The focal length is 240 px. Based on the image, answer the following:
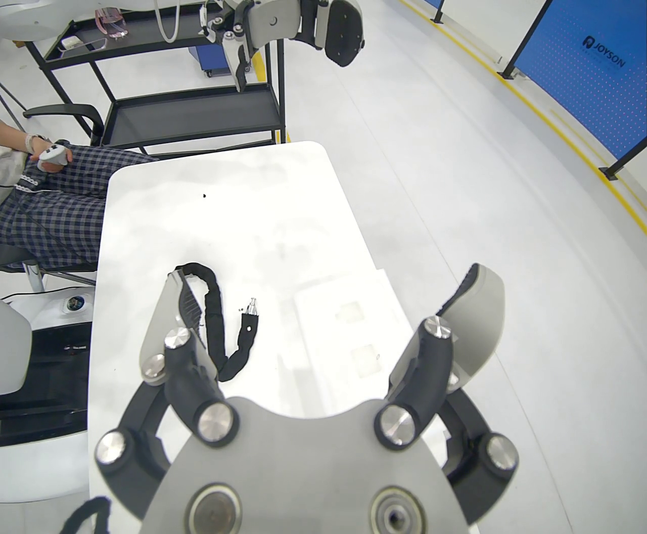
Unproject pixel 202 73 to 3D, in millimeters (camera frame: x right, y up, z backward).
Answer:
(-969, 1571, -1985)

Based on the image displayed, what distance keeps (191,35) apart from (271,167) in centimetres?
62.9

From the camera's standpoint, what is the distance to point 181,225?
0.569 meters

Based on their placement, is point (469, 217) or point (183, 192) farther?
point (469, 217)

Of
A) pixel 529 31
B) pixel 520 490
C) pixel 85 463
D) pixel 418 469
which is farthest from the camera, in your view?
pixel 529 31

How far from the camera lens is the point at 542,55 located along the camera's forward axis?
2.179 meters

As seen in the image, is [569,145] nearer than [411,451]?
No

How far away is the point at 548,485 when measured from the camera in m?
0.818

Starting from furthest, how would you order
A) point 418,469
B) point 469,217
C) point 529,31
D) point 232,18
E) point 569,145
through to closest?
point 529,31 > point 569,145 > point 469,217 > point 232,18 > point 418,469

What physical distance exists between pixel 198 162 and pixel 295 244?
1.245 feet

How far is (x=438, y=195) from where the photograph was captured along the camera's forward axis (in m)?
1.493

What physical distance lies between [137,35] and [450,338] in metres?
1.287

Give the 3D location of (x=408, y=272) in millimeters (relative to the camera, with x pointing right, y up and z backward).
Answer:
(471, -81, -1226)

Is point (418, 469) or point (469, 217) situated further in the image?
point (469, 217)

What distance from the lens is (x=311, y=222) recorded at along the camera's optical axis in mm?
599

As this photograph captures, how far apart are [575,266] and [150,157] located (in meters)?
2.194

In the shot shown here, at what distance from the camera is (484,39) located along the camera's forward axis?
2716 millimetres

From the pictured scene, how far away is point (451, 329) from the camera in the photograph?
81 millimetres

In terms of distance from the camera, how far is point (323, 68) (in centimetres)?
215.6

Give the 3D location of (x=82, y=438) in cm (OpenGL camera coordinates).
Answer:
(-59.5, -46.5, -55.4)

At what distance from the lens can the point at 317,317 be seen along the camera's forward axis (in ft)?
1.507

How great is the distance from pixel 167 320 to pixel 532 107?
3.360 m

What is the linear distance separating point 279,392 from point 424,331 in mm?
424
